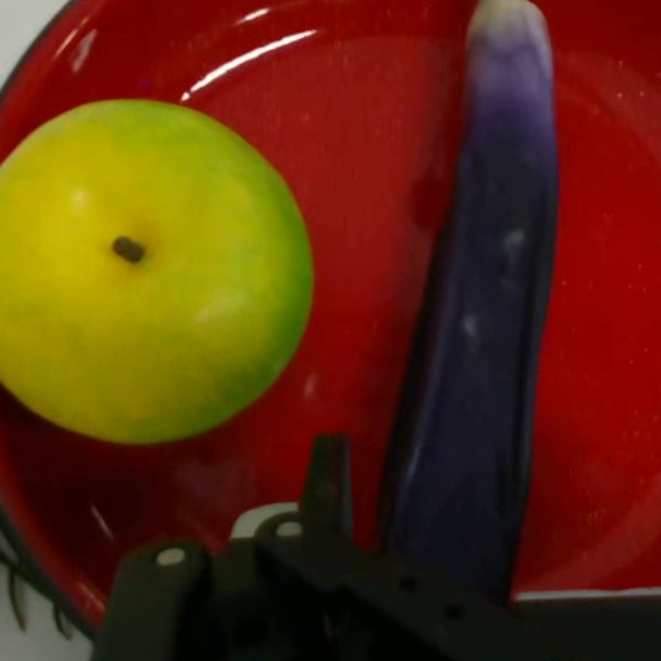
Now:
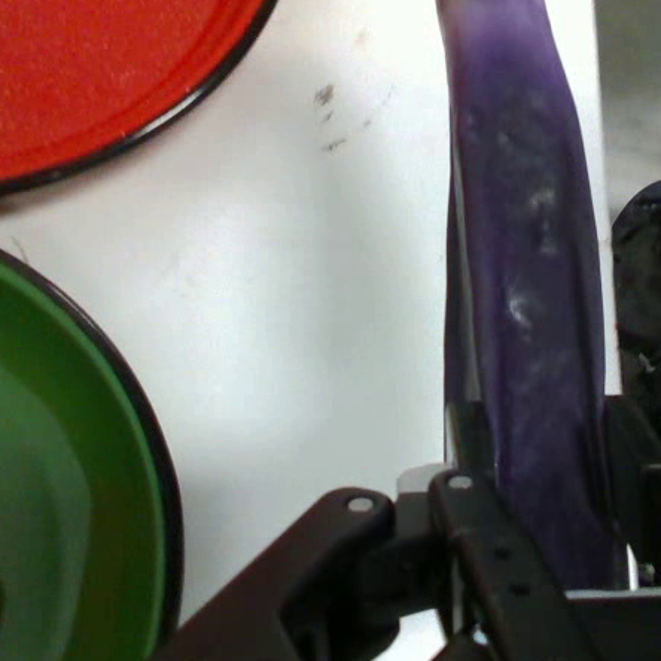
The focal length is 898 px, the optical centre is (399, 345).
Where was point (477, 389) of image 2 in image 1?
moved
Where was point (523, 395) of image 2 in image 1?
moved
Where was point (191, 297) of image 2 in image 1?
out of view
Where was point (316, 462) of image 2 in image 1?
out of view
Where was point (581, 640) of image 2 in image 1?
on the gripper
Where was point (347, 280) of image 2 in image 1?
out of view
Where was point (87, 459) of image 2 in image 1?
out of view
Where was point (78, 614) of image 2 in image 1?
out of view
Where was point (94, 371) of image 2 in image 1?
out of view
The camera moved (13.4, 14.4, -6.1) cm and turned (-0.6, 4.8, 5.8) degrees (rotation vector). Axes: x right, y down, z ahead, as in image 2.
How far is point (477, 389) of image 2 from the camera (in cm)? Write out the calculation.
In image 1: it moved, so can't triangulate
Depth ≈ 19.2 cm
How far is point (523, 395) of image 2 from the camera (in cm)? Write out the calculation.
In image 1: it moved, so can't triangulate
Depth ≈ 18.4 cm
